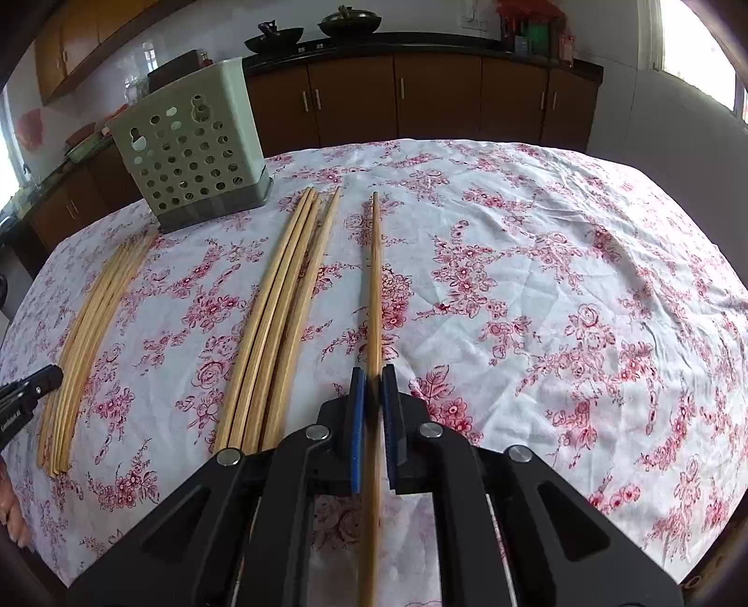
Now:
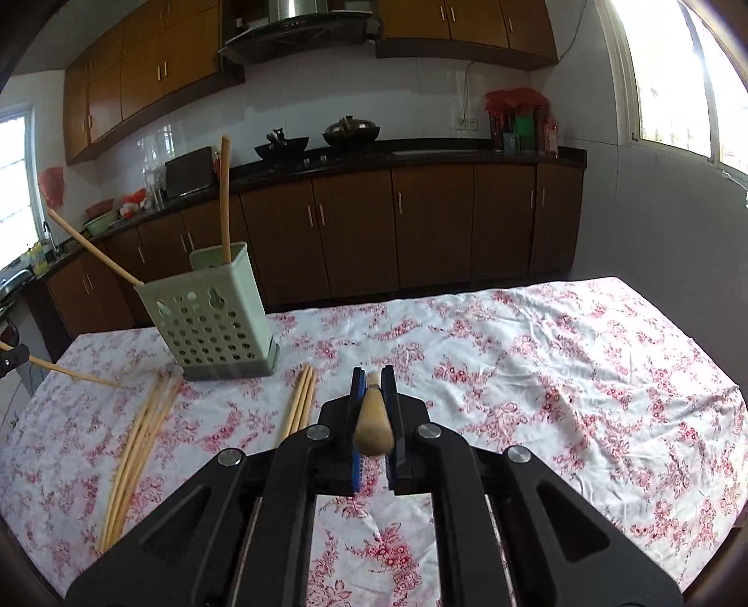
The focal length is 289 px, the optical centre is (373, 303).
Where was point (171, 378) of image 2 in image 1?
[146, 237]
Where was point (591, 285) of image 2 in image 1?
[615, 166]
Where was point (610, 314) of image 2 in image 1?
[639, 193]
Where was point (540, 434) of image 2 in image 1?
[599, 270]
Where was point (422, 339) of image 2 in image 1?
[445, 168]
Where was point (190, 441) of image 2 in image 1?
[157, 292]
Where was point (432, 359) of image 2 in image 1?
[459, 184]
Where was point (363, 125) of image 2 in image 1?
[363, 14]
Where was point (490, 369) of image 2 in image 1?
[527, 201]
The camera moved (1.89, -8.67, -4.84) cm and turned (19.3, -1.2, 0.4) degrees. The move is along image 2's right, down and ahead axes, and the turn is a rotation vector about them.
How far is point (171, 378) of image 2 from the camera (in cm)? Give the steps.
Match in image 1: (146, 237)
Lens distortion: too large to triangulate
Estimated depth ≈ 30.7 cm
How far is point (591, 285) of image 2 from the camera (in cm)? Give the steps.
Match in image 1: (615, 166)
Lens distortion: too large to triangulate
Estimated depth ≈ 41.5 cm
